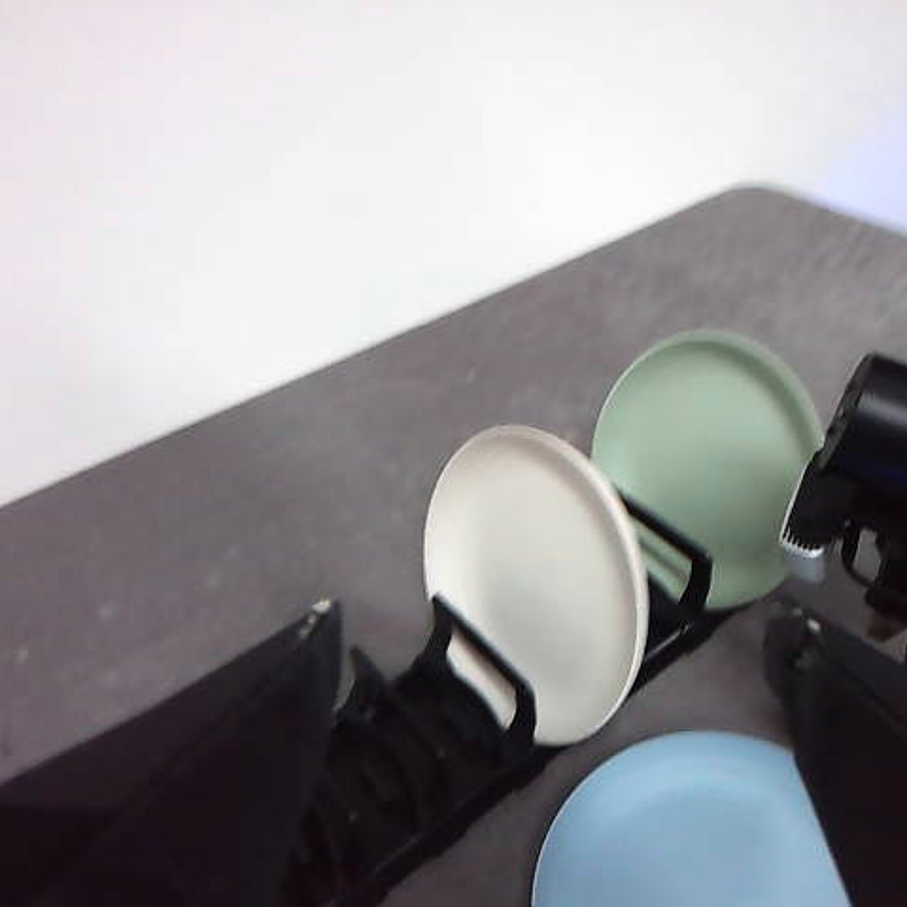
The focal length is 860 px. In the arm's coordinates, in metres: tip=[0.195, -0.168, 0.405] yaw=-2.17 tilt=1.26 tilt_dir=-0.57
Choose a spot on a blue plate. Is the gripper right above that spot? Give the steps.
Blue plate: pixel (696, 834)
Going straight down, the gripper lands: below the image
Error right in the image ≈ 0.053 m
Error up in the image ≈ 0.176 m
Image right, in the arm's axes = (cos(yaw), sin(yaw)) = (cos(-2.17), sin(-2.17)) = (-0.564, -0.826)
Image up, in the arm's axes = (-sin(yaw), cos(yaw)) = (0.826, -0.564)
Move = error right × image right + error up × image up = 0.053 × (-0.564, -0.826) + 0.176 × (0.826, -0.564) = (0.115, -0.143) m
Goal = tip + move = (0.195, -0.168) + (0.115, -0.143) = (0.310, -0.311) m
Length of the move = √(0.115² + (-0.143)²) = 0.184 m
Lined up (within 0.02 m)? 0.184 ≥ 0.02, so no
